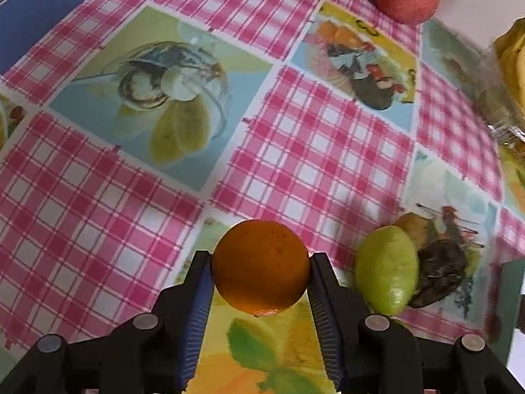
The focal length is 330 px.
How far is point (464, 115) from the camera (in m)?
0.276
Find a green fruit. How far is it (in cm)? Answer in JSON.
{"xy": [385, 264], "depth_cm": 15.8}
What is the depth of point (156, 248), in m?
0.157
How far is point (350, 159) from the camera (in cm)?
21.3
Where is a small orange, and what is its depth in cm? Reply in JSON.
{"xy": [261, 264], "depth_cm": 9.8}
